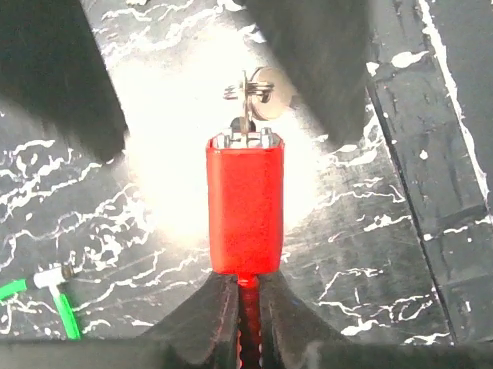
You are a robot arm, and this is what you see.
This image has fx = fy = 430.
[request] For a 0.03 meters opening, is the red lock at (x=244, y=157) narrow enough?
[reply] Yep
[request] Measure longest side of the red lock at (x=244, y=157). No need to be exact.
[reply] About 0.03 meters
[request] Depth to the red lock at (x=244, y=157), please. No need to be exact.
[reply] About 0.10 meters
